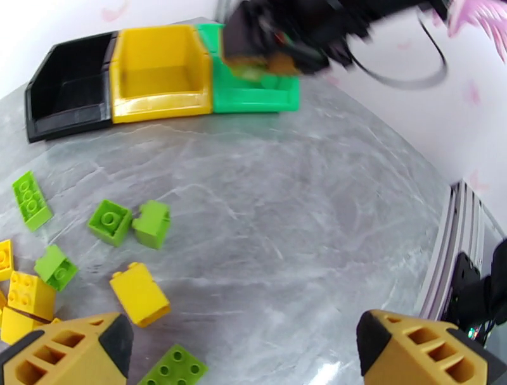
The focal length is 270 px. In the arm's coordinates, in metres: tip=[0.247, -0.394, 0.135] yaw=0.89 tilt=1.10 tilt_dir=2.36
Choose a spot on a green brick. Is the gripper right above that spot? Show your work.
Green brick: pixel (174, 367)
Going straight down, the gripper lands at: (217, 345)
Error right in the picture ≈ -0.034 m
Error up in the picture ≈ -0.022 m
Picture right, in the arm's axes = (cos(yaw), sin(yaw)) = (cos(0.89), sin(0.89)) = (0.629, 0.777)
Picture up, in the arm's axes = (-sin(yaw), cos(yaw)) = (-0.777, 0.629)
Move = error right * picture right + error up * picture up = -0.034 * (0.629, 0.777) + (-0.022) * (-0.777, 0.629) = (-0.004, -0.040) m
Goal = tip + move = (0.247, -0.394) + (-0.004, -0.040) = (0.243, -0.434) m
Distance to move = sqrt((-0.004)^2 + (-0.040)^2) = 0.040 m
Lined up (within 0.02 m)? 0.040 >= 0.02, so no
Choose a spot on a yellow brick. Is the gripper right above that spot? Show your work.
Yellow brick: pixel (139, 294)
Going straight down, the gripper lands at: (217, 345)
Error right in the picture ≈ -0.062 m
Error up in the picture ≈ 0.031 m
Picture right, in the arm's axes = (cos(yaw), sin(yaw)) = (cos(0.89), sin(0.89)) = (0.629, 0.777)
Picture up, in the arm's axes = (-sin(yaw), cos(yaw)) = (-0.777, 0.629)
Move = error right * picture right + error up * picture up = -0.062 * (0.629, 0.777) + 0.031 * (-0.777, 0.629) = (-0.063, -0.029) m
Goal = tip + move = (0.247, -0.394) + (-0.063, -0.029) = (0.184, -0.423) m
Distance to move = sqrt((-0.063)^2 + (-0.029)^2) = 0.069 m
Lined up (within 0.02 m)? 0.069 >= 0.02, so no
